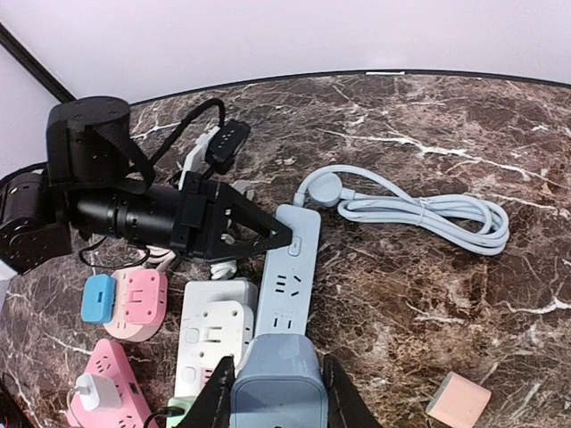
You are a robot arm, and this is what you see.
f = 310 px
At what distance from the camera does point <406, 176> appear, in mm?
324 millimeters

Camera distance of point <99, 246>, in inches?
18 inches

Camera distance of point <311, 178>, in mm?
325 millimeters

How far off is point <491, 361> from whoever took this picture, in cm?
21 centimeters

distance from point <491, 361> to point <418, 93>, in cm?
34 centimeters

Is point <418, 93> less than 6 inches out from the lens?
no

